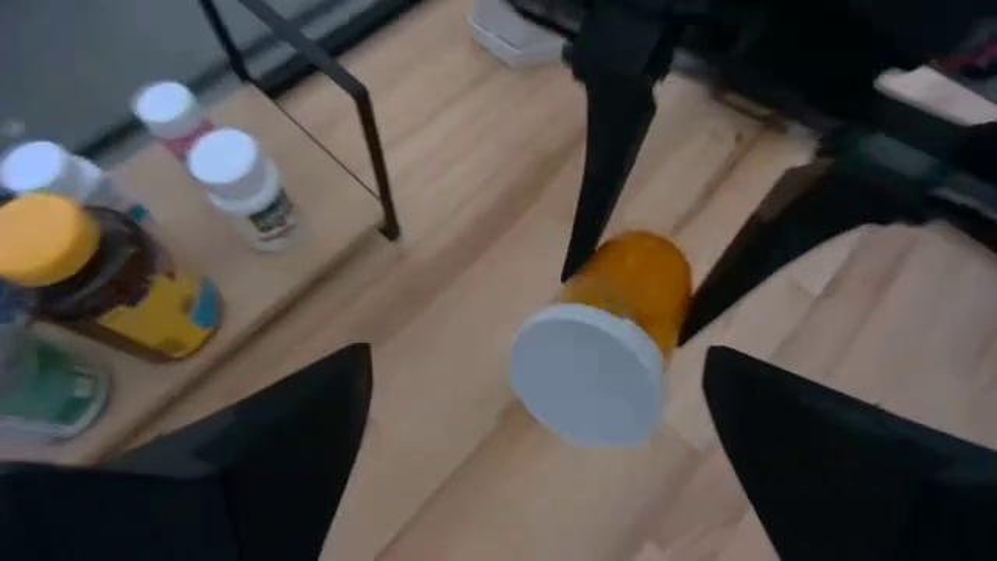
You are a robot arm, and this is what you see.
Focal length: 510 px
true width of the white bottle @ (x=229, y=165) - 4.6 cm
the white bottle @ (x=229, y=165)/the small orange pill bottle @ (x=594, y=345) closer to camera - the small orange pill bottle
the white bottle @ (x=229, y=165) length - 9.6 cm
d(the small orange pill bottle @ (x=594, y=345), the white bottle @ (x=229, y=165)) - 29.1 cm
